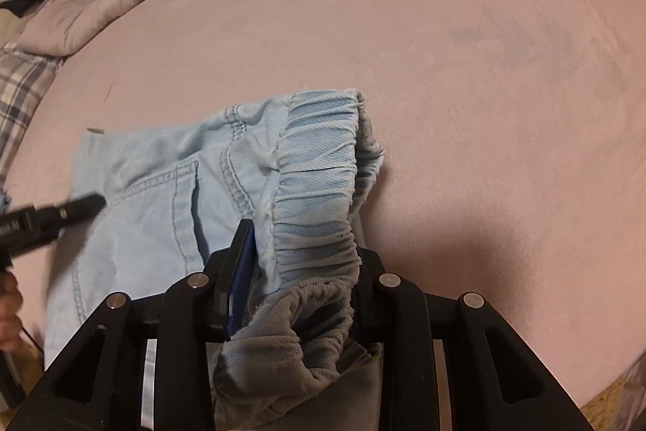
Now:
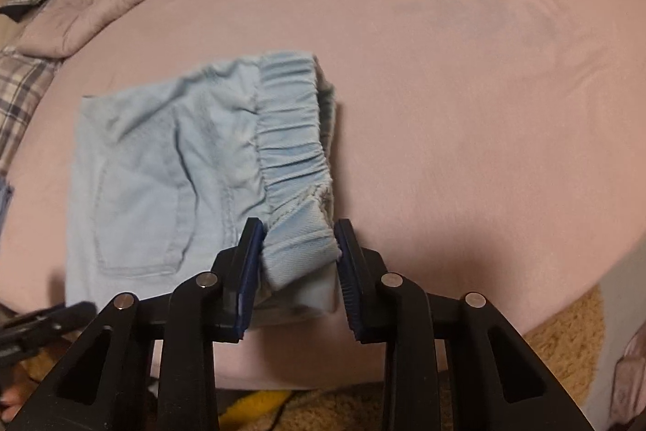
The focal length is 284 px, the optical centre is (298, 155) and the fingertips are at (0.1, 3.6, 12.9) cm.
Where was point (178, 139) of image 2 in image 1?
[194, 200]
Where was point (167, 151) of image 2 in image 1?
[180, 213]
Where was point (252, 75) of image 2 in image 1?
[280, 119]
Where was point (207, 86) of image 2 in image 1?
[230, 134]
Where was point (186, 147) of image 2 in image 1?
[204, 212]
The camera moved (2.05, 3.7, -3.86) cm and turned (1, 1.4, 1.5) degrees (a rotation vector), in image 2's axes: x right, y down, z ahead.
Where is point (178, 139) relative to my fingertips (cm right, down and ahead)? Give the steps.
Same point in image 1: (194, 200)
Lens distortion: small
With the camera's turn undone = (194, 200) rotated by (-1, -1.4, -1.5) degrees = (187, 208)
Disparity in y = 208 − 139 = 69 px
Pixels from centre = 208 − 155 = 53 px
Depth = (focal length × move down − pixels from centre × move ahead) ÷ disparity = (284 × 3.7 − 53 × (-3.86)) ÷ 69 = (1050.8 − (-204.58)) ÷ 69 = 1255.38 ÷ 69 = 18.2 cm
Right of the camera ≈ -8.3 cm
Down from the camera ≈ -1.1 cm
Offset = (right, down, depth) − fingertips = (-8.3, -1.1, 18.2) − (0.1, 3.6, 12.9) = (-8.4, -4.7, 5.3) cm
Would the fingertips close on that exact spot? no
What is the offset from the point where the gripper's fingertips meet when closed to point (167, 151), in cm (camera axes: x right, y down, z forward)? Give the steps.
Same point in image 1: (180, 213)
Lens distortion: small
With the camera's turn undone = (180, 213) rotated by (-1, -1.4, -1.5) degrees = (173, 222)
Disparity in y = 222 − 151 = 71 px
Pixels from centre = 222 − 155 = 67 px
Depth = (focal length × move down − pixels from centre × move ahead) ÷ disparity = (284 × 3.7 − 67 × (-3.86)) ÷ 71 = (1050.8 − (-258.62)) ÷ 71 = 1309.42 ÷ 71 = 18.4 cm
Right of the camera ≈ -9.2 cm
Down from the camera ≈ -0.3 cm
Offset = (right, down, depth) − fingertips = (-9.2, -0.3, 18.4) − (0.1, 3.6, 12.9) = (-9.3, -3.9, 5.5) cm
Would the fingertips close on that exact spot? no
